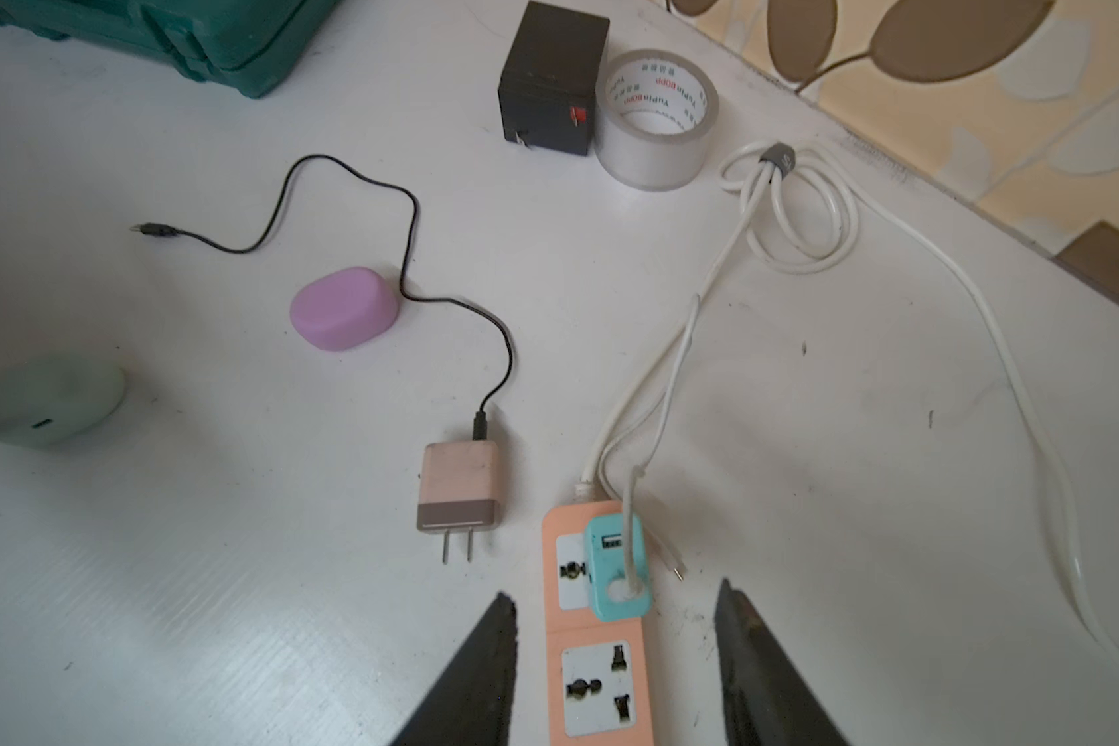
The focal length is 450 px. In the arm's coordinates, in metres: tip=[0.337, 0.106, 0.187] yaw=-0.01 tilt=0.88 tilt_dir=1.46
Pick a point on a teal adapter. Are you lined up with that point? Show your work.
Teal adapter: at (618, 565)
Spot straight below the gripper: (581, 595)
Gap right in the picture ≈ 0.019 m
Gap up in the picture ≈ 0.014 m
Picture right, in the arm's axes = (cos(yaw), sin(yaw)) = (cos(-0.01), sin(-0.01)) = (1.000, -0.010)
Picture up, in the arm's axes = (-sin(yaw), cos(yaw)) = (0.010, 1.000)
Move = gap right · picture right + gap up · picture up = 0.019 · (1.000, -0.010) + 0.014 · (0.010, 1.000) = (0.019, 0.014) m
Goal = tip + move = (0.337, 0.106) + (0.019, 0.014) = (0.356, 0.120) m
Distance to move = √(0.019² + 0.014²) = 0.024 m
Lined up (within 0.02 m)? 0.024 ≥ 0.02, so no
